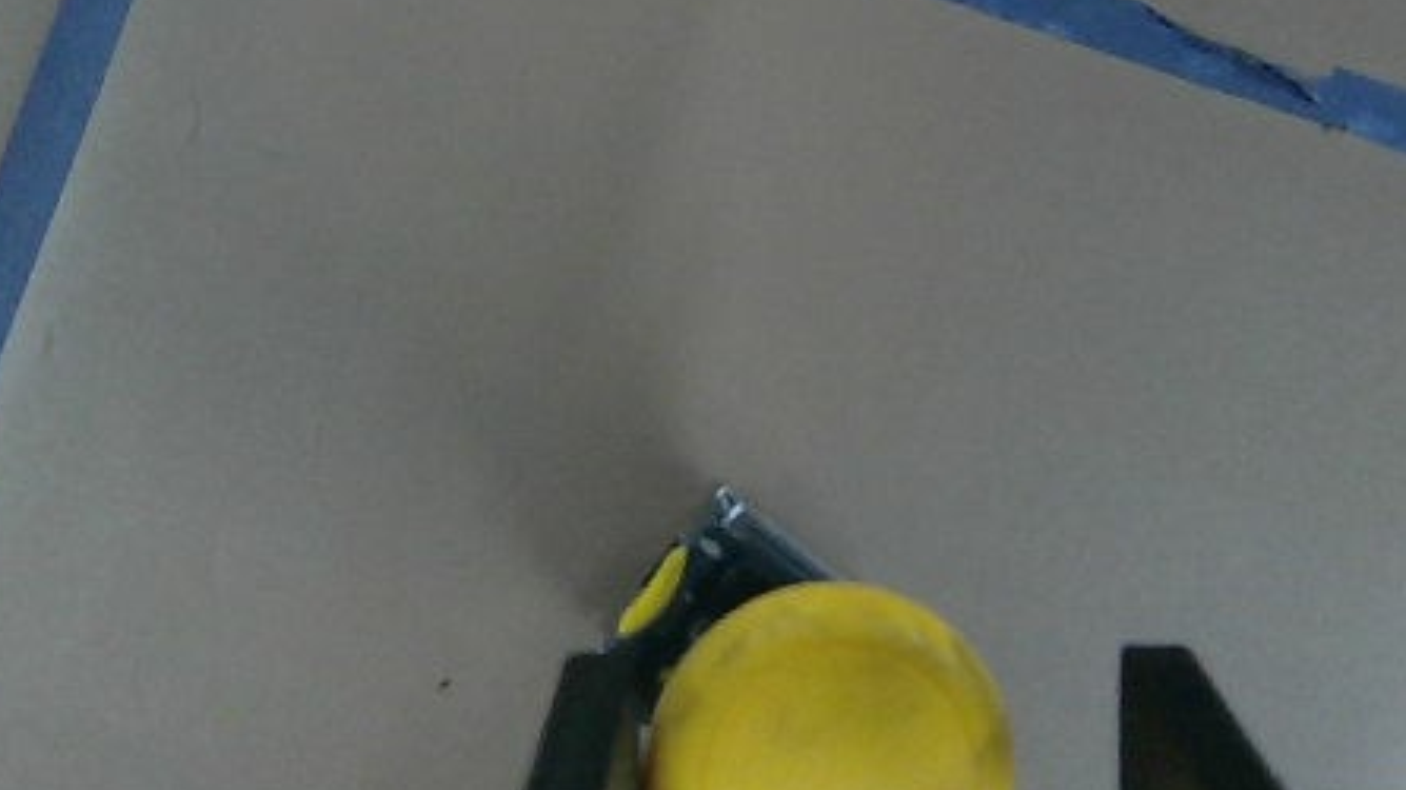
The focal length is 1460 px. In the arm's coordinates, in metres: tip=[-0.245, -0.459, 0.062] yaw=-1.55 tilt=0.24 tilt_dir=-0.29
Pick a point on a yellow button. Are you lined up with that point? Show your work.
Yellow button: at (829, 747)
Spot straight below the gripper: (879, 742)
Error right in the image ≈ -0.007 m
Error up in the image ≈ 0.002 m
Image right, in the arm's axes = (cos(yaw), sin(yaw)) = (cos(-1.55), sin(-1.55)) = (0.021, -1.000)
Image up, in the arm's axes = (-sin(yaw), cos(yaw)) = (1.000, 0.021)
Move = error right × image right + error up × image up = -0.007 × (0.021, -1.000) + 0.002 × (1.000, 0.021) = (0.002, 0.007) m
New position = tip + move = (-0.245, -0.459) + (0.002, 0.007) = (-0.243, -0.452) m
Length of the move = √(0.002² + 0.007²) = 0.007 m
Lined up (within 0.02 m)? 0.007 < 0.02, so yes
